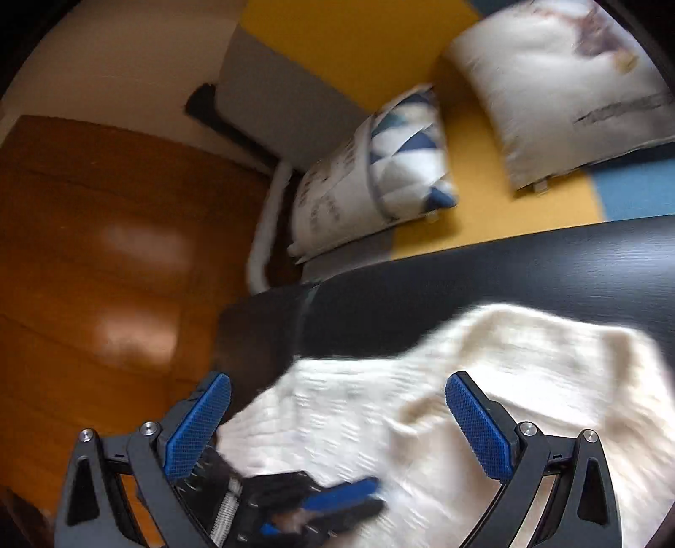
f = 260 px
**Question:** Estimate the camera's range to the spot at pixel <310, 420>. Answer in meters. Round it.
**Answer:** 0.21 m.

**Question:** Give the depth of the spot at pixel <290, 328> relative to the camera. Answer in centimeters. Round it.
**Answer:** 35 cm.

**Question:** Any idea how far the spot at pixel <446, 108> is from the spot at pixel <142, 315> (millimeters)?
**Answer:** 1221 mm.

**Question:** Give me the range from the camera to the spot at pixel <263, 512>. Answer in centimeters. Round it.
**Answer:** 12 cm.

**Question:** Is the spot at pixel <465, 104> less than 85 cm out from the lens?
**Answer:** Yes.

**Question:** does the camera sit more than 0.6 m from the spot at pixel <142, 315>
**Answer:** Yes.

